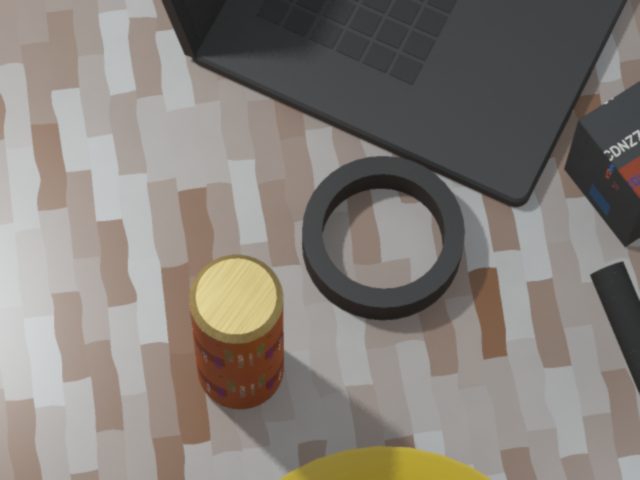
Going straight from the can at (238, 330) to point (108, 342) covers sixteen centimetres.
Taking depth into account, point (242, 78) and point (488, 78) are sixteen centimetres apart.
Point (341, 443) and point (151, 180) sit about twenty-one centimetres from each other.
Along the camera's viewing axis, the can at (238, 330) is one hundred twenty-six centimetres out.
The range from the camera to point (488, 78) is one hundred forty-five centimetres.
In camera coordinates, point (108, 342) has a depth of one hundred thirty-nine centimetres.
